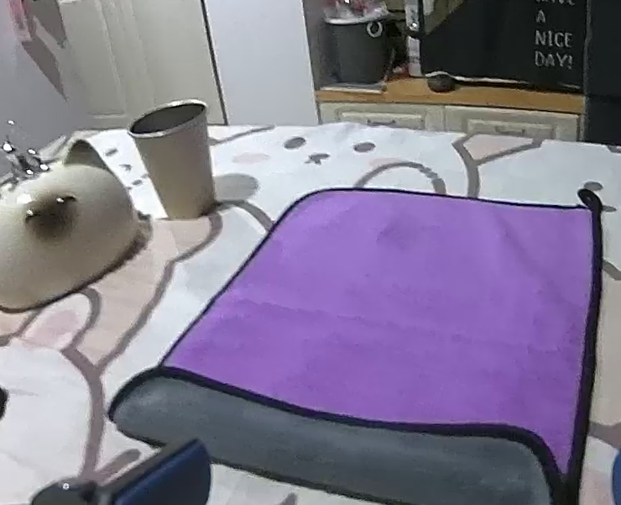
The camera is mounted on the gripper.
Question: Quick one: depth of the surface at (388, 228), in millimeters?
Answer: 551

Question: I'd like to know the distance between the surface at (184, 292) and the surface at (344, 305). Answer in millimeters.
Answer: 146

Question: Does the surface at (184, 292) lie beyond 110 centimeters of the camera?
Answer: Nope.

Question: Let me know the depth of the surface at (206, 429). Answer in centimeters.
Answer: 37.5

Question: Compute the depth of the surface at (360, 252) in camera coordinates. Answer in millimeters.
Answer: 527

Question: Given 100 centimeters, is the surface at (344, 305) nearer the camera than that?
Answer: Yep.

